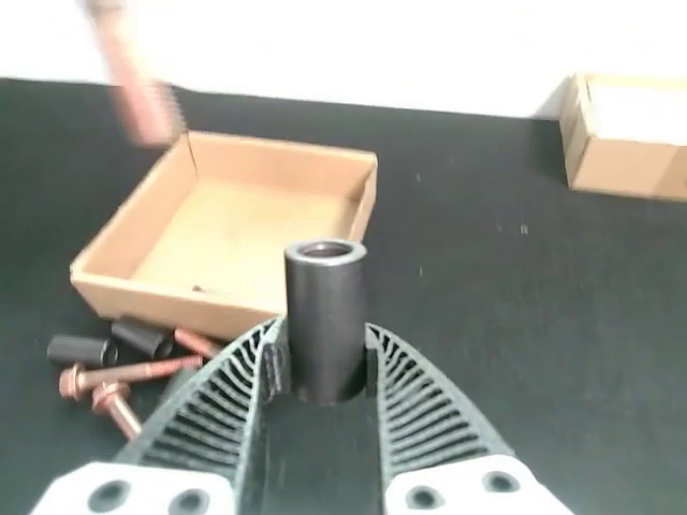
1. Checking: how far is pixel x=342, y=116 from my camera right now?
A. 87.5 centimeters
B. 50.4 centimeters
B
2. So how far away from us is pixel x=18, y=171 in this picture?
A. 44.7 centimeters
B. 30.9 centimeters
A
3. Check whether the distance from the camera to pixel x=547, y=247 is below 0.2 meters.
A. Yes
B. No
B
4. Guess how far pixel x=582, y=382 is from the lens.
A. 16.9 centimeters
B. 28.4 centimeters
B
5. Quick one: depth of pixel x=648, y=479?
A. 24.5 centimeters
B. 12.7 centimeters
A
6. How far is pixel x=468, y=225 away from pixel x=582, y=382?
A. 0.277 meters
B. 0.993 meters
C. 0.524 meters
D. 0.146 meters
D
